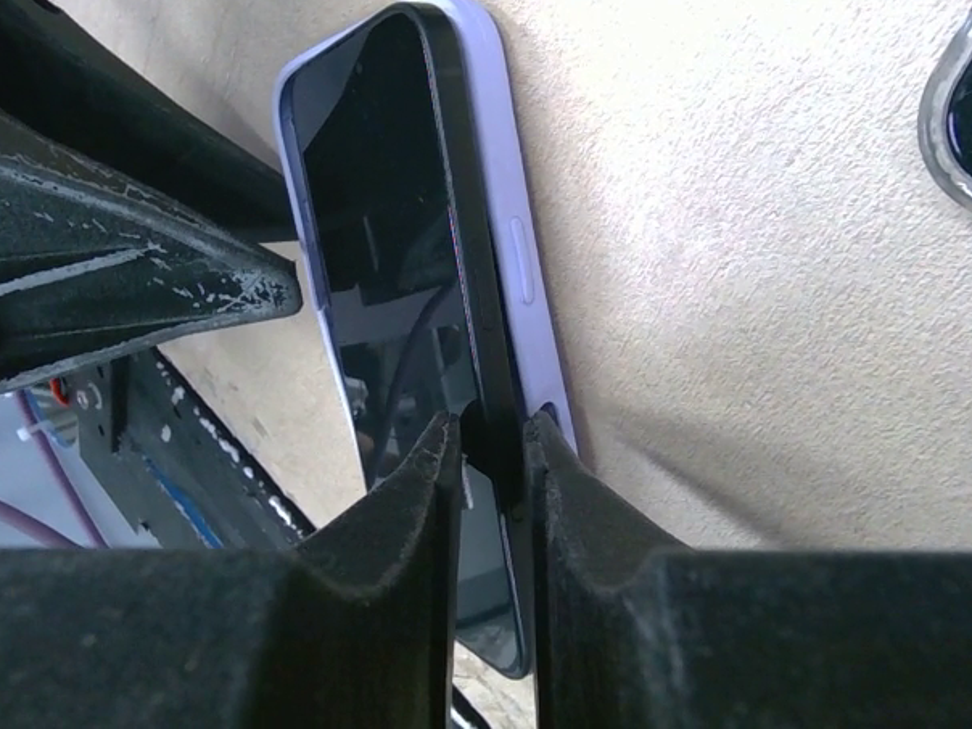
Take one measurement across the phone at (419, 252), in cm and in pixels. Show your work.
True size ≈ 14.9 cm
Endpoints: (376, 16), (496, 668)
Apparent size = √((496 − 376)² + (668 − 16)²) = 663 px
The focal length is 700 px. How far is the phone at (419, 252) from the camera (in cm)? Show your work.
Depth = focal length × true size ÷ apparent size = 700 × 14.9 ÷ 663 = 15.7 cm
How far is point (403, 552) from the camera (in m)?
0.075
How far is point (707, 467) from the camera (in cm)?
14.4
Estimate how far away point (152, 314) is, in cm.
16.6
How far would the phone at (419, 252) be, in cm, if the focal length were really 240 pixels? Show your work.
Depth = focal length × true size ÷ apparent size = 240 × 14.9 ÷ 663 = 5.4 cm
